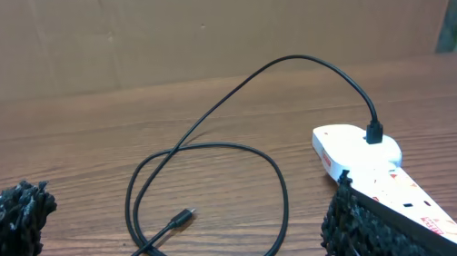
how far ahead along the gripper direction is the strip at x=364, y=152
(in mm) Projected onto the approach axis, the distance from the fingertips to the strip at x=364, y=152 comes to 168 mm.
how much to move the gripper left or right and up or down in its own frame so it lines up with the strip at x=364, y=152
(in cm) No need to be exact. To center the strip at x=364, y=152 on the tool axis, the gripper moves 17 cm to the right and 10 cm down.
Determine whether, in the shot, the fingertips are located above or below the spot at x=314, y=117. In the shot, the fingertips are below the spot at x=314, y=117.
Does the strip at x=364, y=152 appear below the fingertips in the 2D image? No.
